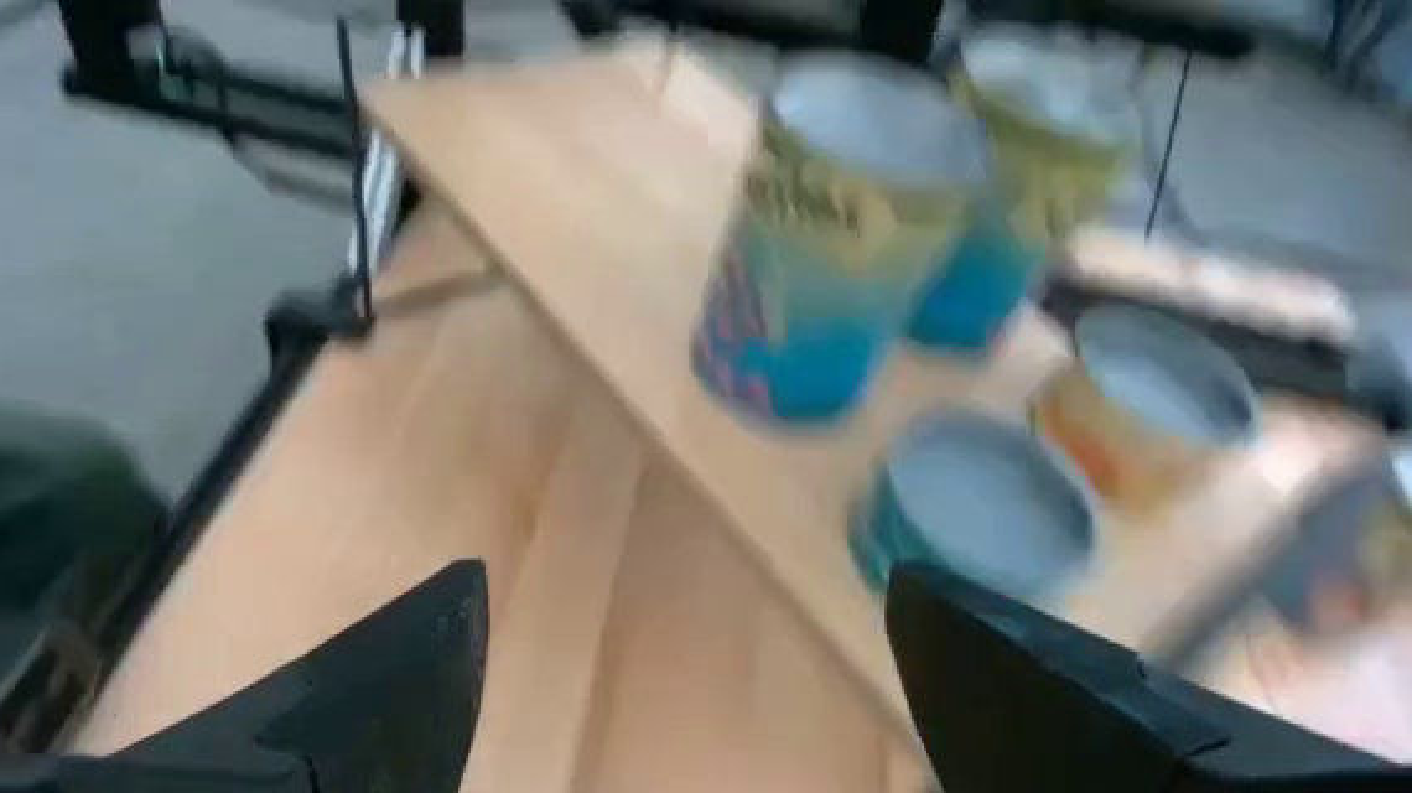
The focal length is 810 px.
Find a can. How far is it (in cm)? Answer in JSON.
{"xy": [868, 169], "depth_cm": 21.1}
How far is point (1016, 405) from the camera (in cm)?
31.0
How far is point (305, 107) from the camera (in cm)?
60.5
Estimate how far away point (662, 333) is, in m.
0.303
